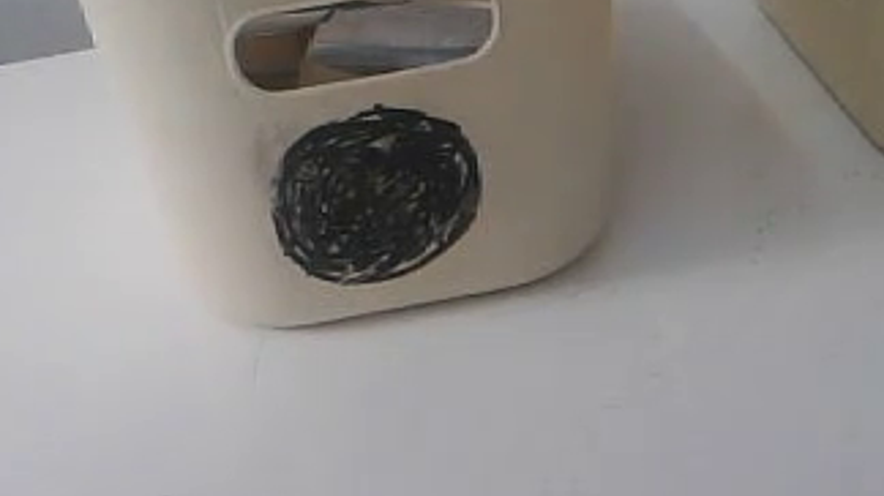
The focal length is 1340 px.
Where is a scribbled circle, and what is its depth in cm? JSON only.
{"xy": [377, 186], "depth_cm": 43.1}
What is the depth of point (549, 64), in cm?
41.7
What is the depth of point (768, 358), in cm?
42.6
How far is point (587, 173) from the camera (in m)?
0.456
